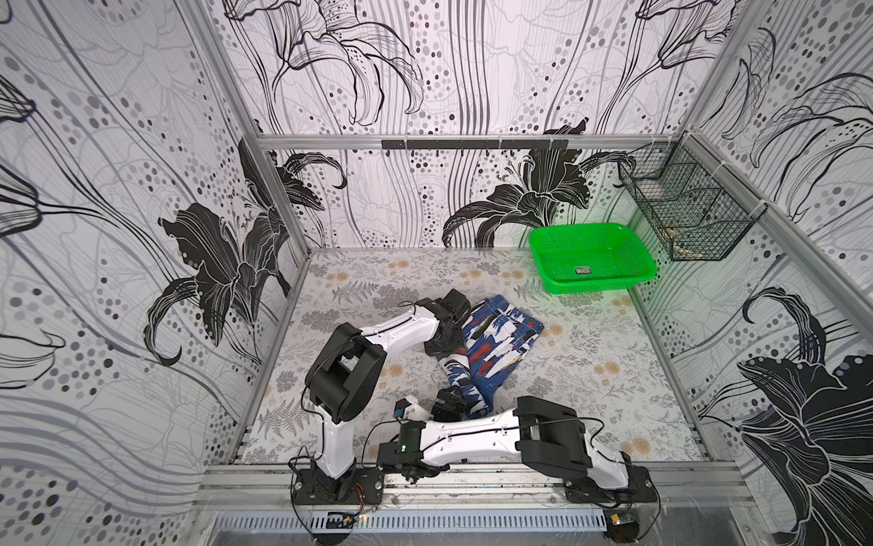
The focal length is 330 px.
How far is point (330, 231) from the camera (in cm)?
120.8
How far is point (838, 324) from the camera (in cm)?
58.2
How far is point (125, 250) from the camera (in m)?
0.57
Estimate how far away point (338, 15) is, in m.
0.73
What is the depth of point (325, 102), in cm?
87.1
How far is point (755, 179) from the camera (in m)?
0.73
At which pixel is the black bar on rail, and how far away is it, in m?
(398, 144), 0.931 m
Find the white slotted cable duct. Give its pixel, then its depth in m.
(581, 517), 0.718 m
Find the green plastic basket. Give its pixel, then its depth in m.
(570, 258), 1.202 m
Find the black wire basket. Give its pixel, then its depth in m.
(690, 201), 0.905 m
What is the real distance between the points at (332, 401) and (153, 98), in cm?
65.6
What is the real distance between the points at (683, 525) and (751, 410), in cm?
29.2
